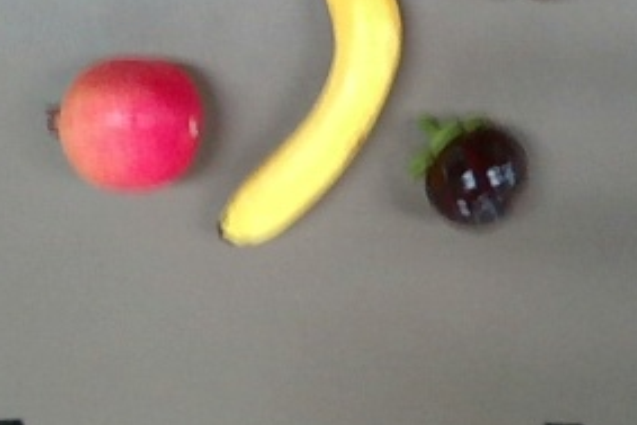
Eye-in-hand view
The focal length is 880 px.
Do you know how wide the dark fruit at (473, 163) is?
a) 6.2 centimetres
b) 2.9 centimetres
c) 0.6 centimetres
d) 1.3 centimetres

a) 6.2 centimetres

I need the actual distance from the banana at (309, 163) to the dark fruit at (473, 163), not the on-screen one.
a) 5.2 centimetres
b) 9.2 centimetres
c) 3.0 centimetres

b) 9.2 centimetres

